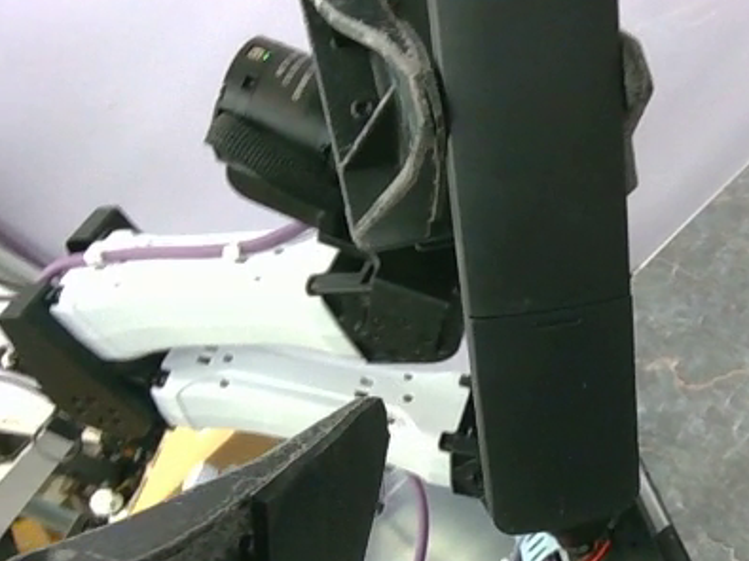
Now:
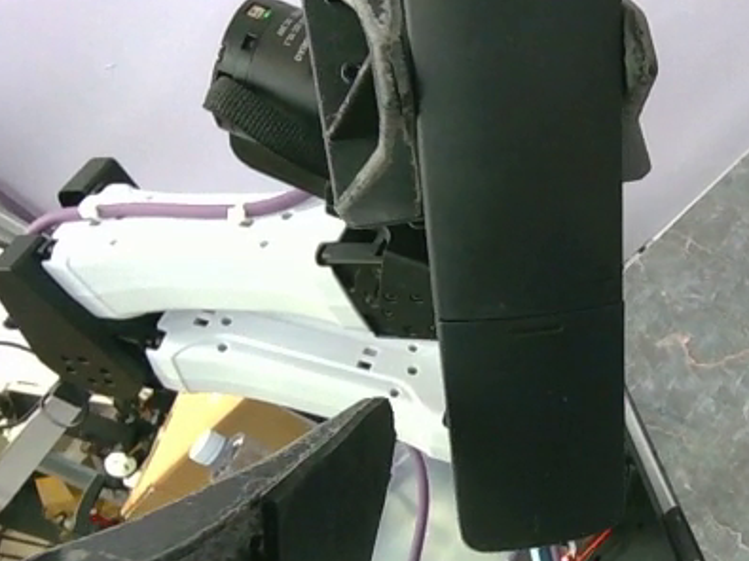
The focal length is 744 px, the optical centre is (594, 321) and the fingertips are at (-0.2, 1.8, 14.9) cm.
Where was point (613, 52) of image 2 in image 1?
[614, 74]
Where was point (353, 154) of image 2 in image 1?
[365, 181]
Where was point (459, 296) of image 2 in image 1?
[487, 294]
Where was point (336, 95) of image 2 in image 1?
[348, 129]
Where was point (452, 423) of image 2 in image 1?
[480, 413]
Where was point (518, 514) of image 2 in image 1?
[544, 496]
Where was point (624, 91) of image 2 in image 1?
[625, 108]
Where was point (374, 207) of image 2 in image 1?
[389, 229]
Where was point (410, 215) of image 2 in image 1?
[420, 236]
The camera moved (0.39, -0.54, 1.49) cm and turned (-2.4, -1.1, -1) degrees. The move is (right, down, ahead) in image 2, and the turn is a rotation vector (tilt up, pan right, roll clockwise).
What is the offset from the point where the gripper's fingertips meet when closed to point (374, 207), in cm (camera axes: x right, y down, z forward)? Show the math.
Match in image 1: (389, 229)
Lens distortion: small
Without the rotation = (389, 229) rotated by (2.4, 1.1, 1) degrees = (405, 194)
Shift in x = 405 - 374 = 31 px
Pixels from centre = 405 - 594 = -189 px
Depth = (focal length × move right - pixels from centre × move ahead) / shift = (744 × 0.39 - (-189) × 1.49) / 31 = (290.16 - (-281.61)) / 31 = 571.77 / 31 = 18.4 cm
Right of the camera = (x - centre x) × depth / focal length = (374 - 594) × 18.4 / 744 = -5.4 cm
Down from the camera = (y - centre y) × depth / focal length = (207 - 321) × 18.4 / 744 = -2.8 cm
Offset = (right, down, depth) - fingertips = (-5.4, -2.8, 18.4) - (-0.2, 1.8, 14.9) = (-5.2, -4.6, 3.5) cm
Between the fingers? no
